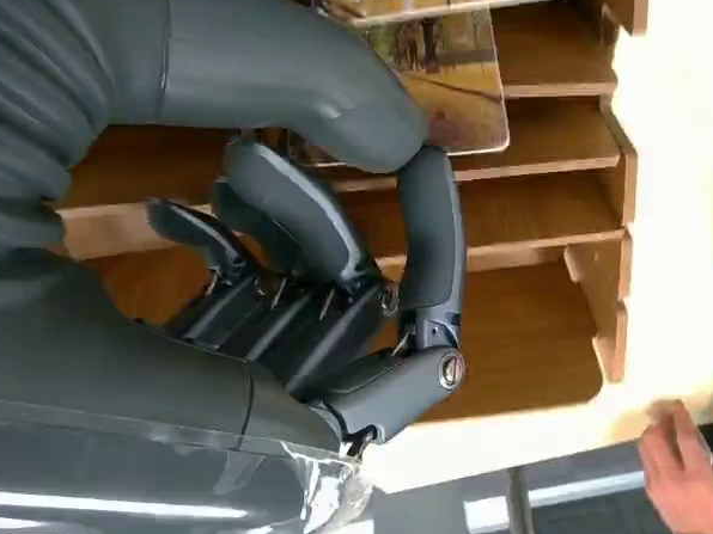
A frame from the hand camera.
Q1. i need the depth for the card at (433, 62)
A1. 14.1 cm

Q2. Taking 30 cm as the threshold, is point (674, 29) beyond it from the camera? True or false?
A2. False

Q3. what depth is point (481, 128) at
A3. 13.8 cm

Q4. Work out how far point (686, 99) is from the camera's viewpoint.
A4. 22.7 cm

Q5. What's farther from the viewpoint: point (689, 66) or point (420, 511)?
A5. Point (420, 511)

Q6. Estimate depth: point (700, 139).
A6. 24.4 cm

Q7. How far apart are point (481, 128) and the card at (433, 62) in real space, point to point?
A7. 2.3 cm

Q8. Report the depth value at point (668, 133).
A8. 24.2 cm

